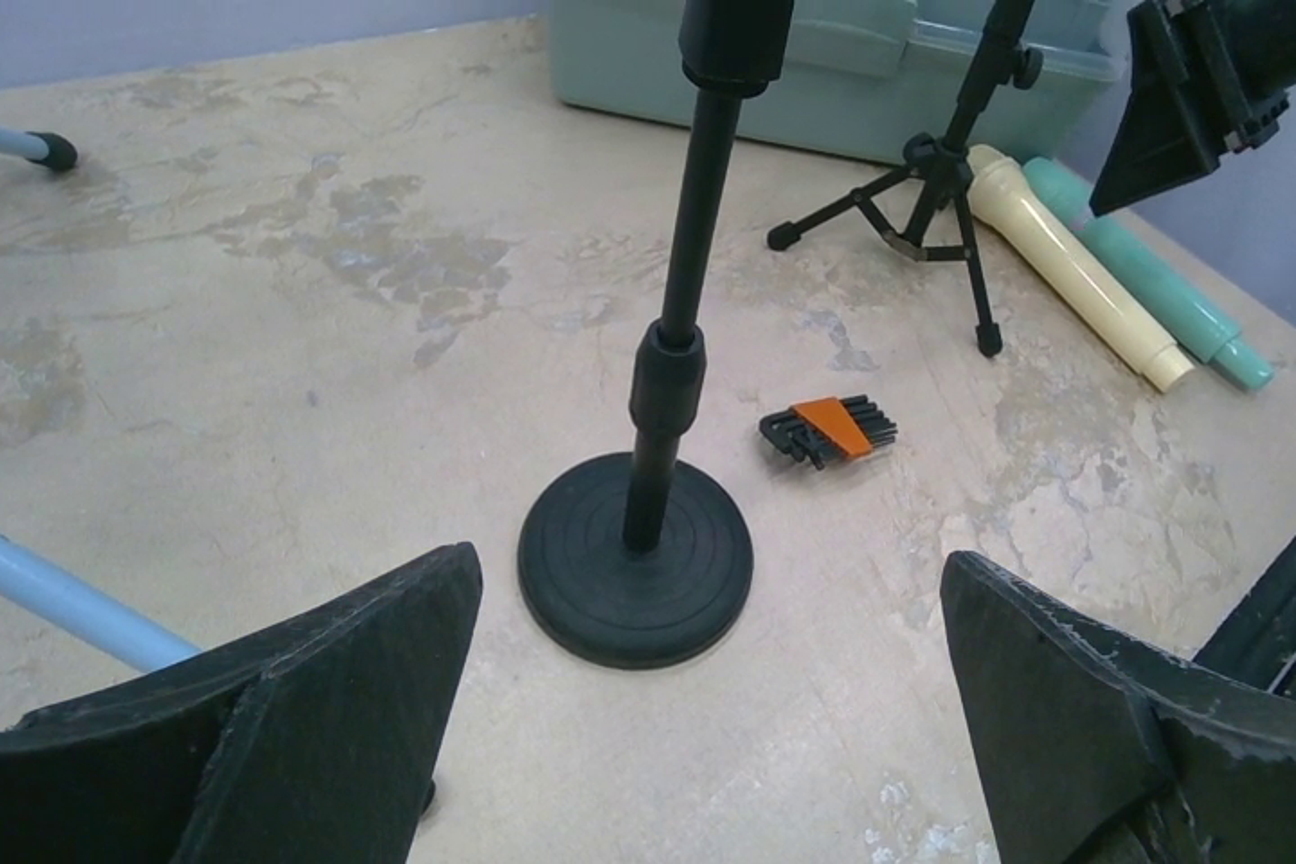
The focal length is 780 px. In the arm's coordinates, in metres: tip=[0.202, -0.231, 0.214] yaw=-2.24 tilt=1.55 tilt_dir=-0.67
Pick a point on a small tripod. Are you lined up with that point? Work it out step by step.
Small tripod: at (1005, 63)
Where the gripper would land if lowered straight down: (638, 836)
Gap right in the image ≈ 0.161 m
Gap up in the image ≈ 0.363 m
Image right, in the arm's axes = (cos(yaw), sin(yaw)) = (cos(-2.24), sin(-2.24)) = (-0.620, -0.784)
Image up, in the arm's axes = (-sin(yaw), cos(yaw)) = (0.784, -0.620)
Move = gap right × image right + gap up × image up = 0.161 × (-0.620, -0.784) + 0.363 × (0.784, -0.620) = (0.185, -0.351) m
Goal = tip + move = (0.202, -0.231) + (0.185, -0.351) = (0.387, -0.582) m
Distance to move = √(0.185² + (-0.351)²) = 0.397 m
Lined up (within 0.02 m)? 0.397 ≥ 0.02, so no
